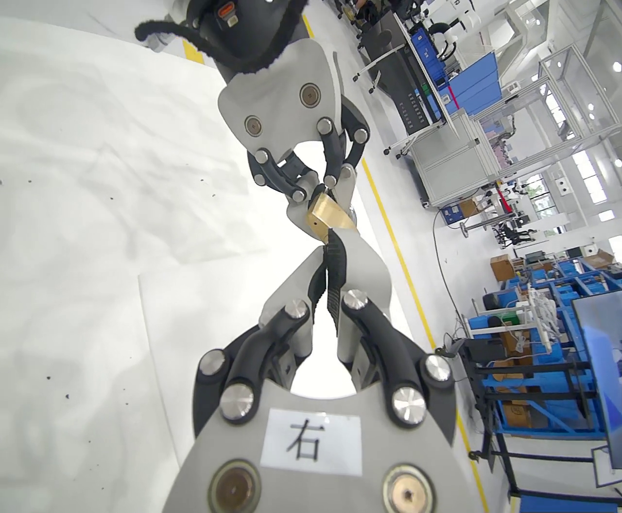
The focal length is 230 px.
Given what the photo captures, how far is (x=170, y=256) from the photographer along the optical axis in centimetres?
23.5

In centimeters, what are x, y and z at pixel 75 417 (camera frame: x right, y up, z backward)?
(-18.3, -13.2, -15.5)

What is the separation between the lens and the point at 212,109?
0.322 m

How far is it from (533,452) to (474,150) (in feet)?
10.241

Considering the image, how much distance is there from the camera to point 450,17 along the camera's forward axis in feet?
8.951

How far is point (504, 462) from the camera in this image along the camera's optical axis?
6.631 ft

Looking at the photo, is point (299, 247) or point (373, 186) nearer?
point (299, 247)

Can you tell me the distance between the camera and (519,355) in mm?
2194

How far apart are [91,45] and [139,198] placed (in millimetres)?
203

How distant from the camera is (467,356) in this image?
1.969 m

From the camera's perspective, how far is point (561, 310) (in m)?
2.841

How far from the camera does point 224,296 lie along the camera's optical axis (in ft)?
0.845

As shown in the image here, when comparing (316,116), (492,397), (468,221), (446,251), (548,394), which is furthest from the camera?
(468,221)

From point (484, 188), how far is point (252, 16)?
137.66 inches

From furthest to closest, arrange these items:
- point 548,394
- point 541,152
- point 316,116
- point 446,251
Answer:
1. point 446,251
2. point 541,152
3. point 548,394
4. point 316,116

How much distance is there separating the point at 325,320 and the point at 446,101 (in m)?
3.017

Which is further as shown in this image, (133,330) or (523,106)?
(523,106)

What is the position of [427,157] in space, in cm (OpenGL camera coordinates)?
(146.9, 110.8, -287.4)

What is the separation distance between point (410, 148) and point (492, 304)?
103.97 inches

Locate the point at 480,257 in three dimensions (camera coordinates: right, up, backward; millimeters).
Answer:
(3112, -214, -4150)

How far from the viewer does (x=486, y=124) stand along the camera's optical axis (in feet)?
8.398

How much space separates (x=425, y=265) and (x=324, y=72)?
8.544 ft

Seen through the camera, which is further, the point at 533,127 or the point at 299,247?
the point at 533,127
